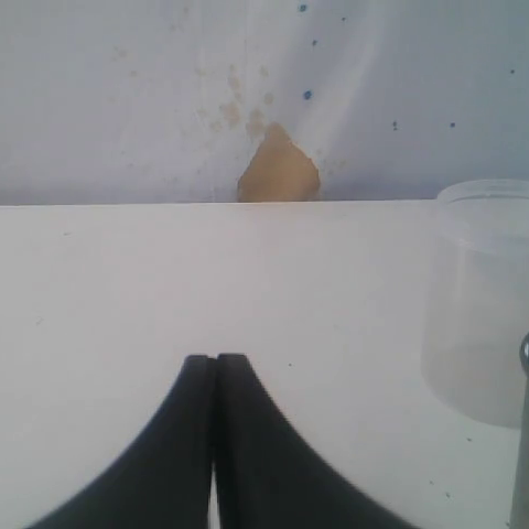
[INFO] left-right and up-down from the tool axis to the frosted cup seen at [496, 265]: 6.6 in to the right and 2.1 in down.
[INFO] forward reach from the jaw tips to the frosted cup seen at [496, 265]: 7.5 in.
